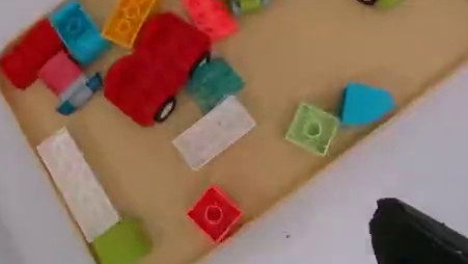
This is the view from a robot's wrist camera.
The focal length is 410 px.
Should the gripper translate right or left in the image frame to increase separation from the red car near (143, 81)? right
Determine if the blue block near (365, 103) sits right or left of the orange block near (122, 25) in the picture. right
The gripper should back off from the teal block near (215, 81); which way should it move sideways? left
